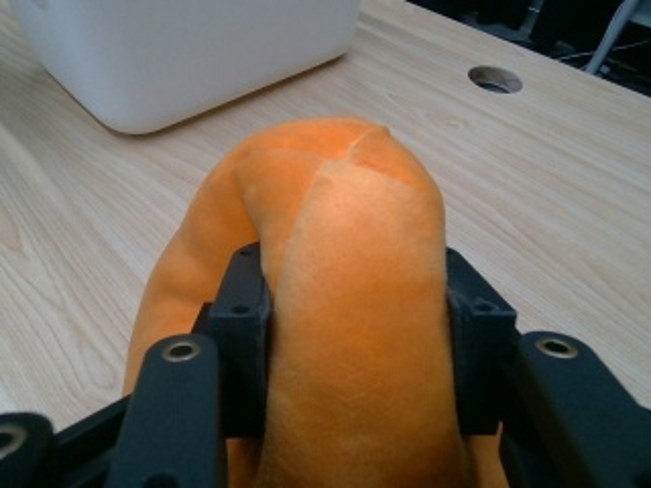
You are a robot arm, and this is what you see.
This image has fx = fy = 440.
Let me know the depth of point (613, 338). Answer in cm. 23.6 cm.
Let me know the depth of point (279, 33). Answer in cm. 33.5 cm.
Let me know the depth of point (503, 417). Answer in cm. 7.4 cm.
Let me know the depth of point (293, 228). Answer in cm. 7.7 cm.
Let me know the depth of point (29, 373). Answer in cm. 19.3 cm.
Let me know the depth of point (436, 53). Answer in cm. 43.7 cm.
